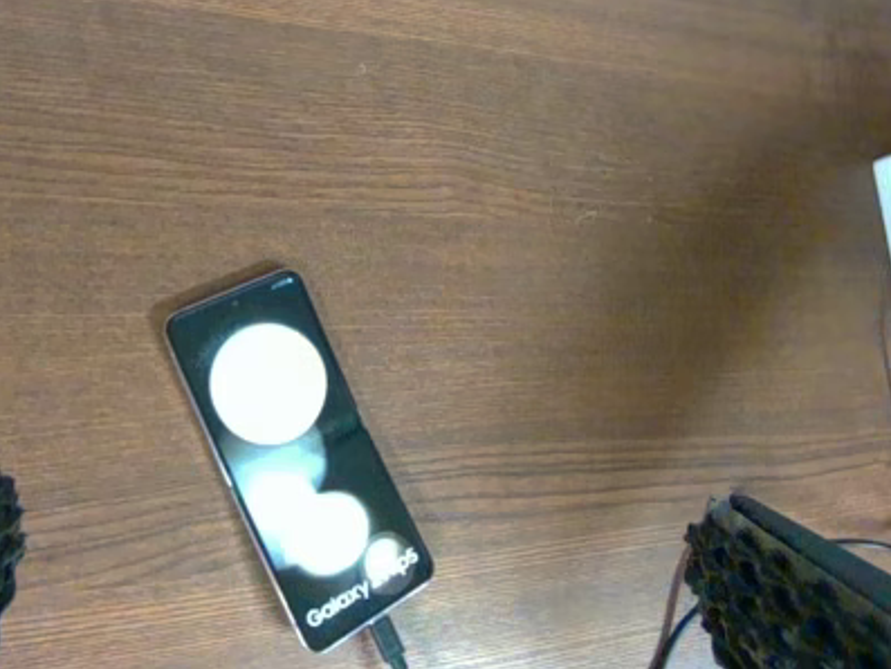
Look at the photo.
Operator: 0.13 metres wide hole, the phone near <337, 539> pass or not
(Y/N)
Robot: Y
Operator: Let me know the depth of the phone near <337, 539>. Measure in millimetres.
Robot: 336 millimetres
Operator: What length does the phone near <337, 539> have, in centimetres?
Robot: 16.4 centimetres
